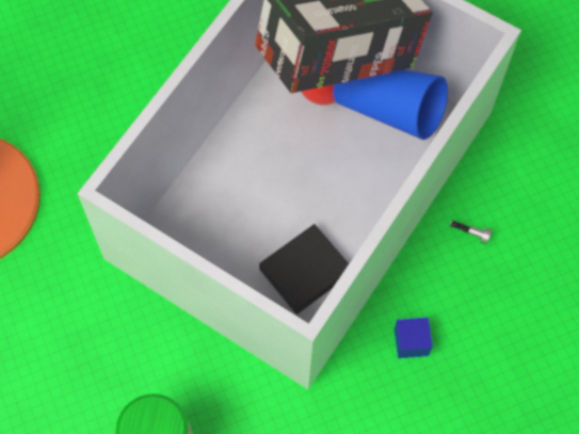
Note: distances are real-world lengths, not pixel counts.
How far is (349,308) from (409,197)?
0.126 metres

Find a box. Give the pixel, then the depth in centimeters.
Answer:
(341, 29), 104.3 centimeters

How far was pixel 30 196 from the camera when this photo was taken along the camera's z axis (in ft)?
3.937

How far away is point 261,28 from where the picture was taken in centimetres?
109.4

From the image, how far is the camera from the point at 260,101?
49.64 inches

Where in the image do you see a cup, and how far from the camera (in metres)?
(398,100), 1.144 metres

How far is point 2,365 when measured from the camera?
44.88 inches

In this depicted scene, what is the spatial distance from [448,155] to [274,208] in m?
0.202

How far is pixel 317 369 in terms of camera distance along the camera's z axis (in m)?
1.111

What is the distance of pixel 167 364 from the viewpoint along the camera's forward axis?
1142 mm

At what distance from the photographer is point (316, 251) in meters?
1.168

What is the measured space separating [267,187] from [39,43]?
0.326 meters

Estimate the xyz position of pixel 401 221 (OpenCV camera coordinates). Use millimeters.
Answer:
(108, 4, 1075)

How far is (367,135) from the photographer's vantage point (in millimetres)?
1245

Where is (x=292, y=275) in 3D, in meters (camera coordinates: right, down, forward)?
(0.003, 0.061, 1.157)

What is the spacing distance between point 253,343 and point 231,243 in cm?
13.0
